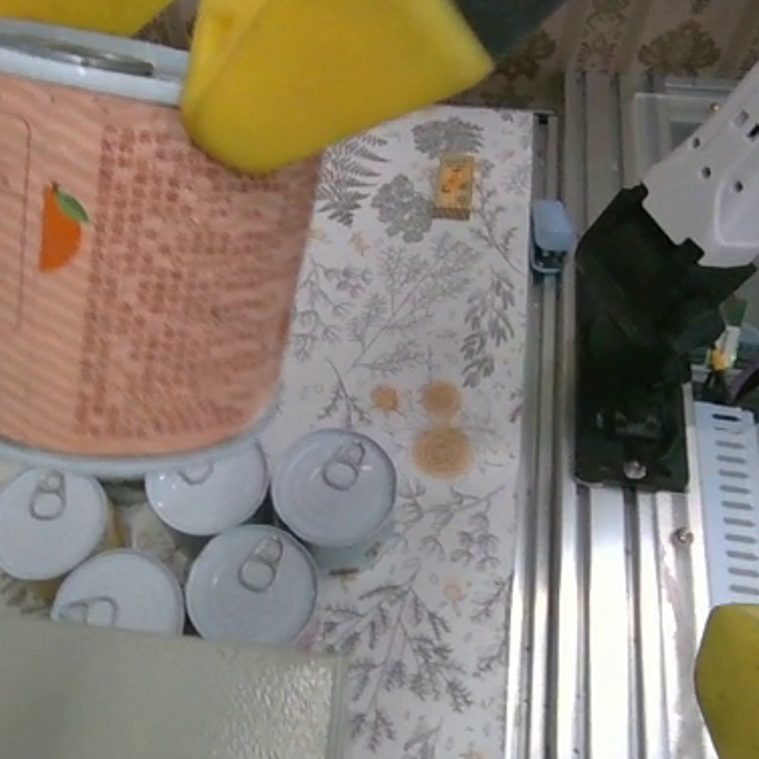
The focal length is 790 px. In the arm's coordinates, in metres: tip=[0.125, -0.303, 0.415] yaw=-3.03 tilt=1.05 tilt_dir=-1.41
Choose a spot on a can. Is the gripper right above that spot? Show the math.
Can: at (101, 277)
Where the gripper would land: (328, 725)
Error right in the picture ≈ -0.028 m
Error up in the picture ≈ 0.051 m
Picture right, in the arm's axes = (cos(yaw), sin(yaw)) = (cos(-3.03), sin(-3.03)) = (-0.994, -0.111)
Picture up, in the arm's axes = (-sin(yaw), cos(yaw)) = (0.111, -0.994)
Move = error right × picture right + error up × picture up = -0.028 × (-0.994, -0.111) + 0.051 × (0.111, -0.994) = (0.033, -0.048) m
New position = tip + move = (0.125, -0.303) + (0.033, -0.048) = (0.158, -0.351) m
Length of the move = √(0.033² + (-0.048)²) = 0.058 m
Lined up (within 0.02 m)? 0.058 ≥ 0.02, so no
